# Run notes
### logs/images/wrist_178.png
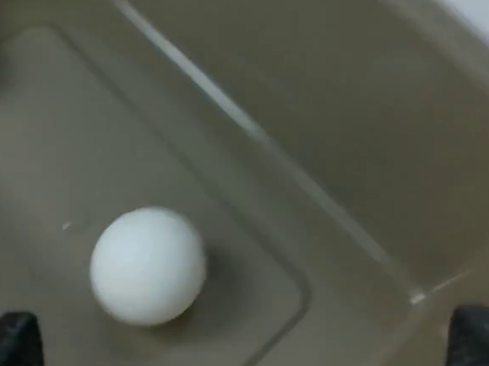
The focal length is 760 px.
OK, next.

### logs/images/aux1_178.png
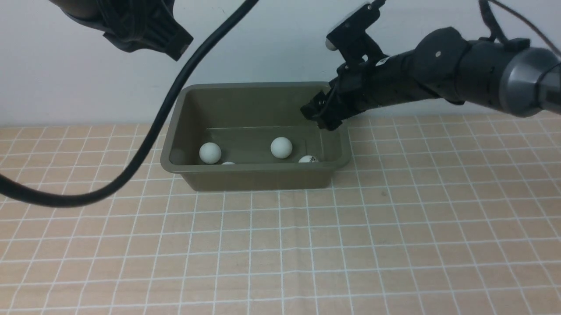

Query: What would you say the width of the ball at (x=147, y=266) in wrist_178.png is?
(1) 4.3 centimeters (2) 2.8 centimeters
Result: (1) 4.3 centimeters
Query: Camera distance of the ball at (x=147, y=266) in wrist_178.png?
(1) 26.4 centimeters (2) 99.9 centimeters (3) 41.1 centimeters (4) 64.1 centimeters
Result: (1) 26.4 centimeters
